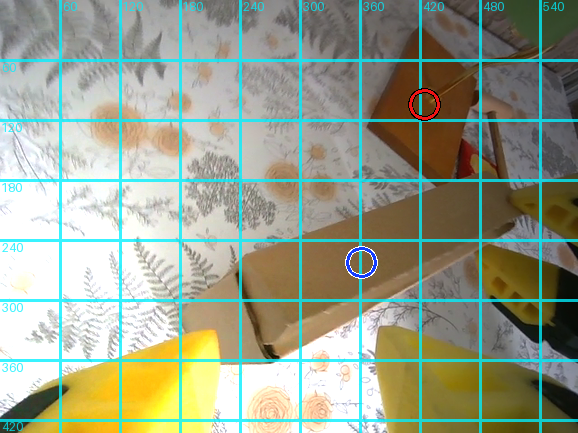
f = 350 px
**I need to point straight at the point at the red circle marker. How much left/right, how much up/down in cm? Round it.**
right: 16 centimeters / up: 1 centimeter

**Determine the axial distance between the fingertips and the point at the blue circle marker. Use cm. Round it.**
about 6 centimeters

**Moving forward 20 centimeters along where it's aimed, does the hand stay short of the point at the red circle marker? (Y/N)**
Y

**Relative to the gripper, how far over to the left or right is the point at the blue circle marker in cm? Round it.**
right: 3 centimeters

